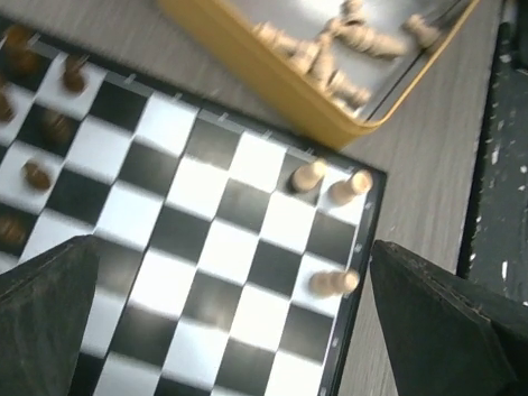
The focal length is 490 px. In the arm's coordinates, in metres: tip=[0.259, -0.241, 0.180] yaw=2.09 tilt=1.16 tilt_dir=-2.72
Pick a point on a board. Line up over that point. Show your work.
Board: pixel (212, 348)
Going straight down, the gripper lands at: (179, 288)
Gap right in the picture ≈ 0.022 m
Gap up in the picture ≈ -0.034 m
Picture right, in the arm's axes = (cos(yaw), sin(yaw)) = (cos(2.09), sin(2.09)) = (-0.496, 0.868)
Picture up, in the arm's axes = (-sin(yaw), cos(yaw)) = (-0.868, -0.496)
Move = gap right · picture right + gap up · picture up = 0.022 · (-0.496, 0.868) + (-0.034) · (-0.868, -0.496) = (0.019, 0.036) m
New position = tip + move = (0.259, -0.241) + (0.019, 0.036) = (0.278, -0.205) m
Distance to move = √(0.019² + 0.036²) = 0.041 m
Lined up to begin with (within 0.02 m)? 0.041 ≥ 0.02, so no
